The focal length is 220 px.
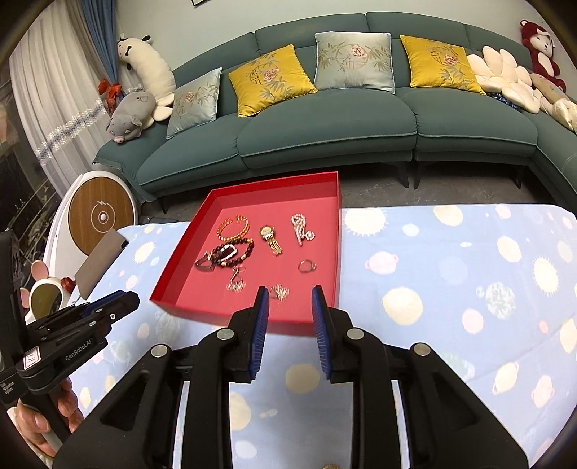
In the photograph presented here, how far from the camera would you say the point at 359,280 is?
25.2 centimetres

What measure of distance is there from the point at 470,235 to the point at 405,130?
22.72 inches

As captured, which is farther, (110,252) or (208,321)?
(110,252)

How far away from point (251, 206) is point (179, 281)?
19.0 centimetres

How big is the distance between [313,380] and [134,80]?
228.9cm

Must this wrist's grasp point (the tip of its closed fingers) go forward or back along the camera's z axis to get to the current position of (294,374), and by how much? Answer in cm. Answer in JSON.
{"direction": "forward", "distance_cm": 6.5}

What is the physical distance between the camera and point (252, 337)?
78 millimetres

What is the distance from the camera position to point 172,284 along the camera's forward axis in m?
0.29

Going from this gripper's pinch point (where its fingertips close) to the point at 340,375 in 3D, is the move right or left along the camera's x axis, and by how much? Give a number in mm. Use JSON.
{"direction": "right", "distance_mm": 17}

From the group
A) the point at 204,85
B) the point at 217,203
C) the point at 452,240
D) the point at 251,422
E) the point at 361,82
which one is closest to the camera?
the point at 251,422

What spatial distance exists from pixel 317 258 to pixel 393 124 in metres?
0.65

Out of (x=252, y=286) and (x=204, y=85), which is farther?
(x=204, y=85)

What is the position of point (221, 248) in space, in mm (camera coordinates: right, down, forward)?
(-106, 23, 338)

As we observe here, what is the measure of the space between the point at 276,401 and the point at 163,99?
1772 mm

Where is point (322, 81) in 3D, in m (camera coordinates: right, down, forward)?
(0.174, -0.787, 0.940)

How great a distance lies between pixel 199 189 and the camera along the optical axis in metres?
1.41

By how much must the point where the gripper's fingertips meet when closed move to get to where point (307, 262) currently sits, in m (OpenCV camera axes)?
(0.023, 0.001, 0.162)

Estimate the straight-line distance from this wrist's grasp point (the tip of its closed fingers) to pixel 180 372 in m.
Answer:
0.08

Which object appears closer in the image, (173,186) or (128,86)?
(173,186)

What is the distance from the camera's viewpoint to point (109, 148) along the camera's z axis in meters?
0.95

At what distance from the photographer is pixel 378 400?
4.3cm

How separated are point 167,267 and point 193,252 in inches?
2.47

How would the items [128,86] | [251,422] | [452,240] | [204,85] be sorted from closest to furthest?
1. [251,422]
2. [452,240]
3. [204,85]
4. [128,86]

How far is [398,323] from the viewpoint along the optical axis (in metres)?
0.20

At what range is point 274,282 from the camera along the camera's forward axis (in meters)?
0.28

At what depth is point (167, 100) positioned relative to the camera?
119.7 cm

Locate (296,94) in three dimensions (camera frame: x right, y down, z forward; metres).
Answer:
(0.037, -0.697, 0.951)
